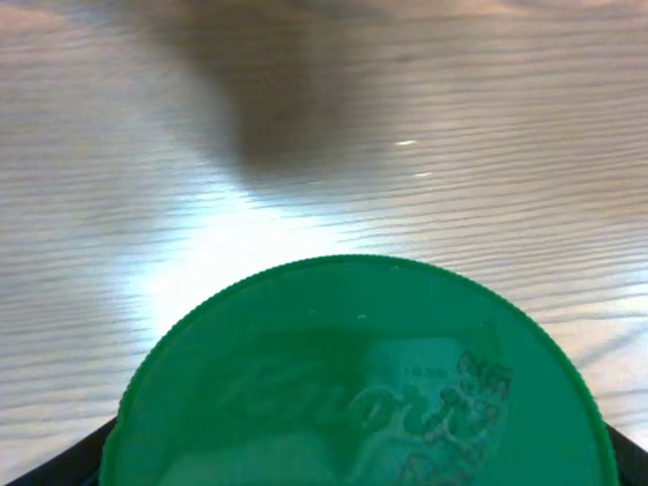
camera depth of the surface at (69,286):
19.7 centimetres
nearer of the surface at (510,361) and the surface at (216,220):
The surface at (510,361)
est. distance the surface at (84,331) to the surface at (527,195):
22.6 centimetres
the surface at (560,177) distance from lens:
22.2 centimetres
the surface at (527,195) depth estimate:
22.3 centimetres
